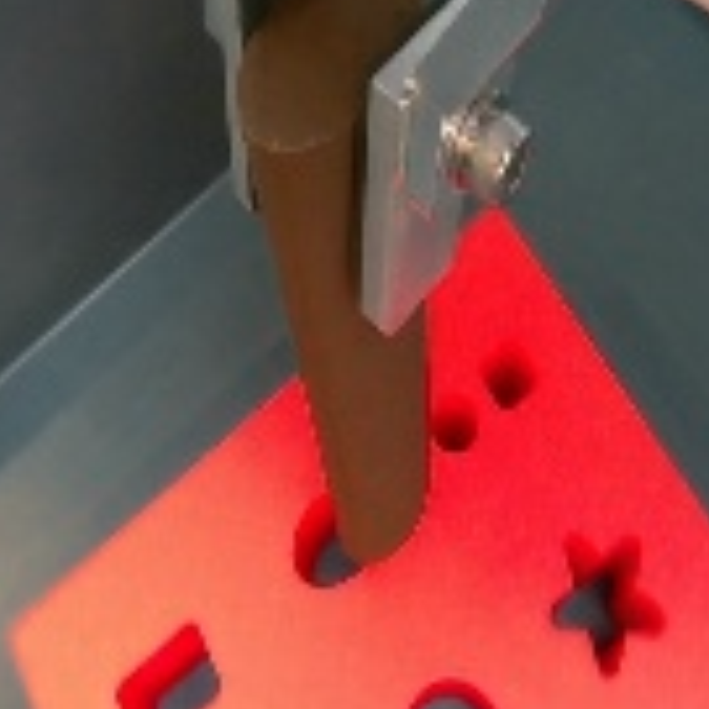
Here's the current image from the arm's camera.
[request] what is distance of the surface at column 512, row 695 to the camera
Answer in a sentence.
[reply] By my estimate, the surface at column 512, row 695 is 11.0 inches from the camera.
[request] what's the real distance the surface at column 123, row 18 to the surface at column 23, row 695
Answer in a sentence.
[reply] Measured in 3D, the distance from the surface at column 123, row 18 to the surface at column 23, row 695 is 8.7 inches.
[request] distance camera the surface at column 23, row 695
Answer in a sentence.
[reply] In camera coordinates, the surface at column 23, row 695 has a depth of 13.4 inches.
[request] Give me the range from the camera to the surface at column 422, row 585. Answer in a sentence.
[reply] The z-distance from the camera to the surface at column 422, row 585 is 11.5 inches.
[request] Would you say the surface at column 601, row 154 lies more than 8 inches from where the camera is?
[reply] Yes
